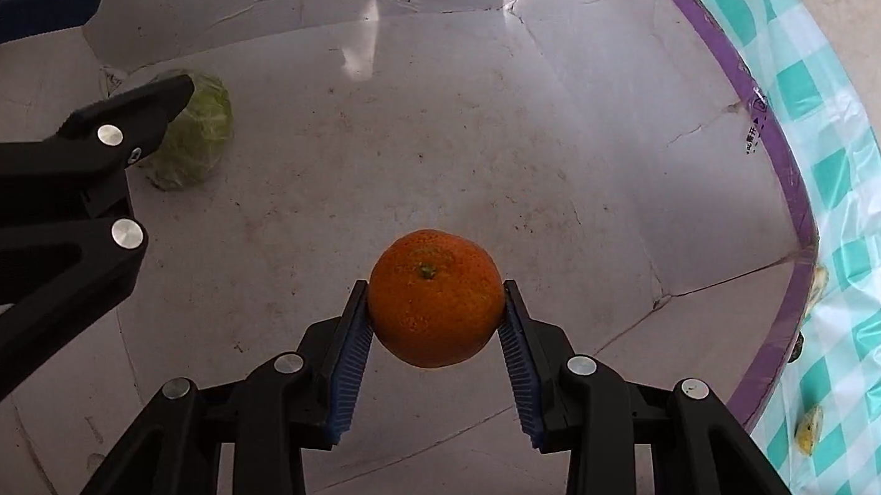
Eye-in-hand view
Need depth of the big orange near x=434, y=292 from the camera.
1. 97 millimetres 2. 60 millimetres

1. 97 millimetres

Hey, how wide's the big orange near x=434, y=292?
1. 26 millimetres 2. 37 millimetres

2. 37 millimetres

